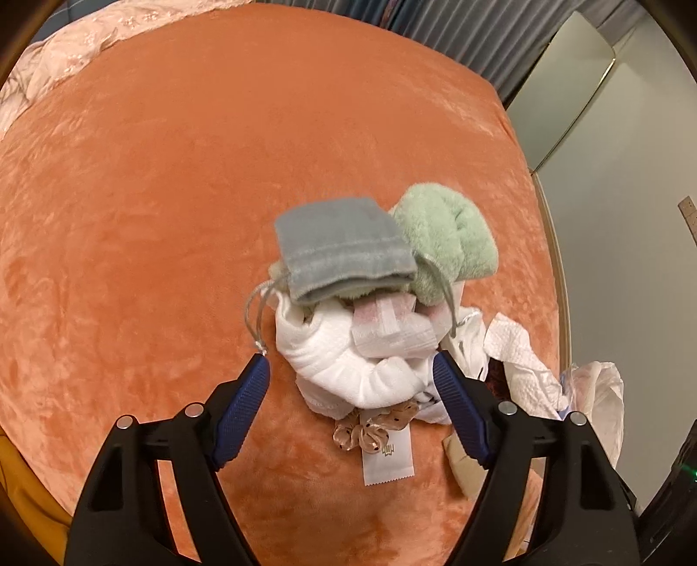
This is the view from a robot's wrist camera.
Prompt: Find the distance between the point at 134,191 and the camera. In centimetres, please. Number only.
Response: 20.6

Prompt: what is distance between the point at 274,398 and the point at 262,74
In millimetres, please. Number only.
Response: 514

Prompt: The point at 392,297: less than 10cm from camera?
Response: no

